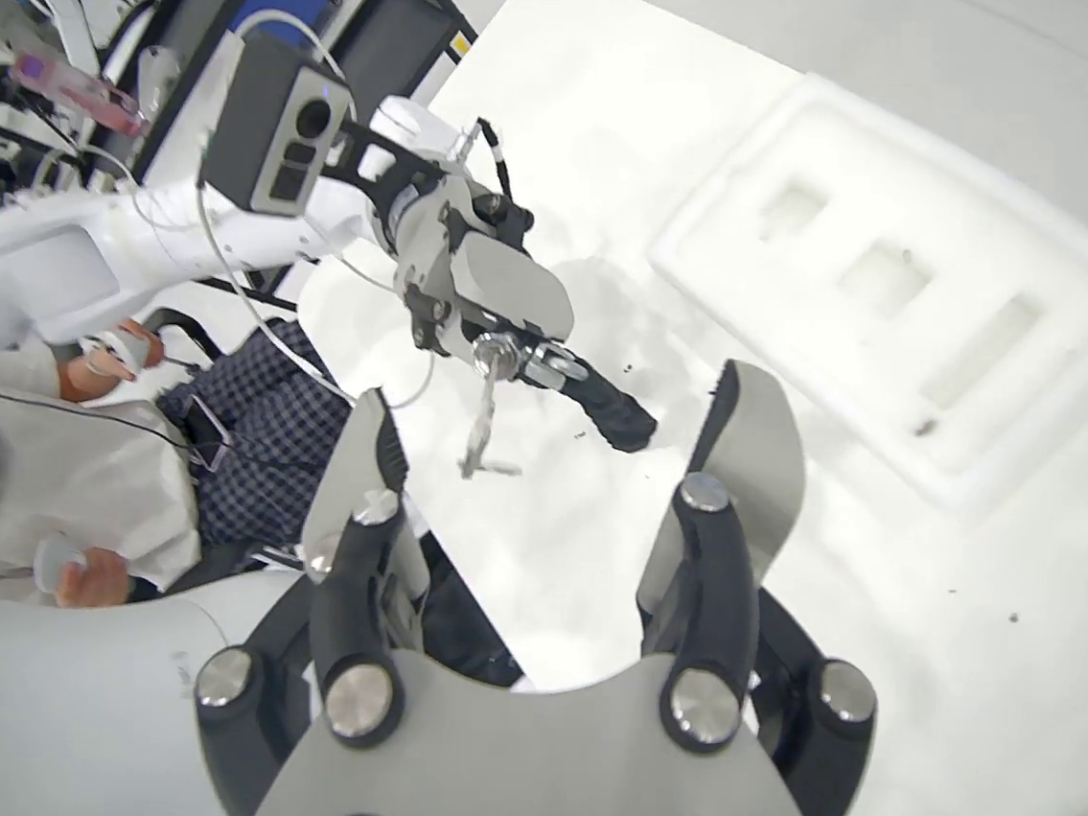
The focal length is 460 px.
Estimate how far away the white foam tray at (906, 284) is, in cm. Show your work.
Physical span ≈ 21.3 cm
Edges: (812, 399), (1000, 174)
Apparent span = √((1000 − 812)² + (399 − 174)²) = 293 px
Depth = focal length × physical span ÷ apparent span = 460 × 21.3 ÷ 293 = 33.4 cm
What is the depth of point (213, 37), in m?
0.735
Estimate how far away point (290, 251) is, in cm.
34.4
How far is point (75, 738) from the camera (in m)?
0.249
